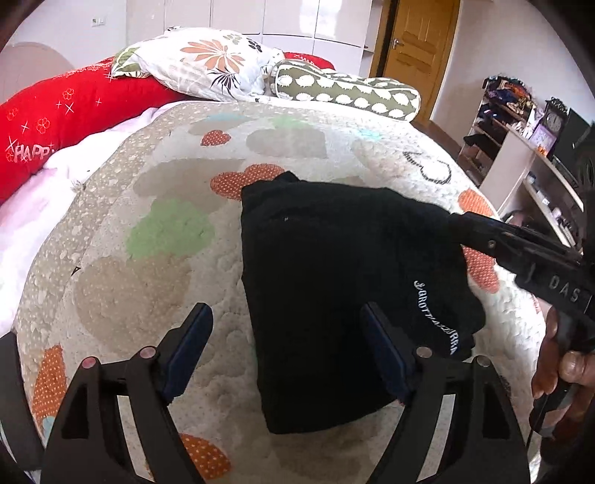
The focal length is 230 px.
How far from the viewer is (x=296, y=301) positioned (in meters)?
0.129

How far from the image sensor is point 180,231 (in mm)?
208

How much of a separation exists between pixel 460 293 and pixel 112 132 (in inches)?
24.54

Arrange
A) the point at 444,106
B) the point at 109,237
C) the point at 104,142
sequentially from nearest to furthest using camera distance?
the point at 109,237
the point at 104,142
the point at 444,106

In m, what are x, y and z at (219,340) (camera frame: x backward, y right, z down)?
(-0.146, -0.047, 0.068)

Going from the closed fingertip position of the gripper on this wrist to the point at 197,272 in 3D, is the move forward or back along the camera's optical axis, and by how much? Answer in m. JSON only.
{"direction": "forward", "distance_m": 0.050}

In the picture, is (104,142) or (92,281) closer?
(92,281)

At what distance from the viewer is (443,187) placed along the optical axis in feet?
0.988

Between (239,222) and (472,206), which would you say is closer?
(239,222)

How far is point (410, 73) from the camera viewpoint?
1.808m

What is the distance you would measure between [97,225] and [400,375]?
0.304 m

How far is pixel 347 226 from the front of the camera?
163 mm

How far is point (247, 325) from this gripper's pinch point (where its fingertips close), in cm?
4.5

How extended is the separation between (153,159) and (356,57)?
6.665 feet

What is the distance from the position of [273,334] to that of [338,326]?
3.7 centimetres

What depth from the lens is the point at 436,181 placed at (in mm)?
312

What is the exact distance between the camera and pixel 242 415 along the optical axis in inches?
4.50

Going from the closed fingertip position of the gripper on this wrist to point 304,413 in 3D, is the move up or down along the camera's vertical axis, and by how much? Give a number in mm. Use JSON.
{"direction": "down", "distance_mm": 54}

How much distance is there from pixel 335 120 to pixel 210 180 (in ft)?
1.046

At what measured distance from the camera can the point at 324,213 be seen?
0.554ft

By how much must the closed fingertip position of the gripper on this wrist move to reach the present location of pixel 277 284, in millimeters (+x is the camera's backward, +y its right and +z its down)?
(-5, -5, -10)

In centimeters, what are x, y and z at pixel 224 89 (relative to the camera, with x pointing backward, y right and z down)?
(-43.0, -14.2, -35.4)

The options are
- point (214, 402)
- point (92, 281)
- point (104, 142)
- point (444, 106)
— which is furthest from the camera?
point (444, 106)

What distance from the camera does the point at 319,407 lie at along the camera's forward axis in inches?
3.84

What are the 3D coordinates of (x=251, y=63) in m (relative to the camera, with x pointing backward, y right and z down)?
(-0.508, -0.100, -0.520)

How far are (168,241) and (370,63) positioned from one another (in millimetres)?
2815

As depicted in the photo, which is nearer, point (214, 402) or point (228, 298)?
point (214, 402)
